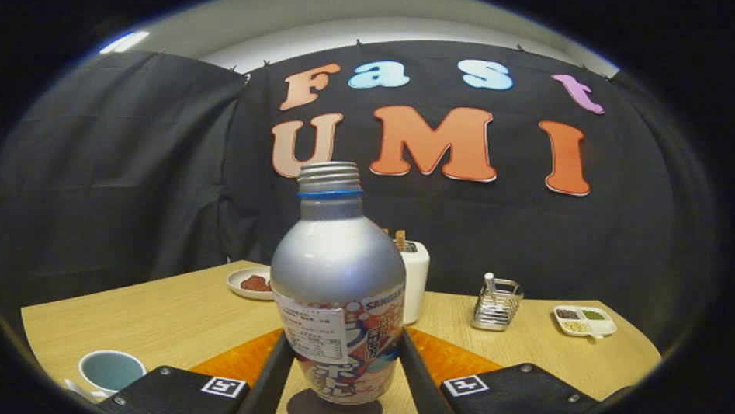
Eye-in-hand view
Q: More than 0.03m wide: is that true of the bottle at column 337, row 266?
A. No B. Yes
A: B
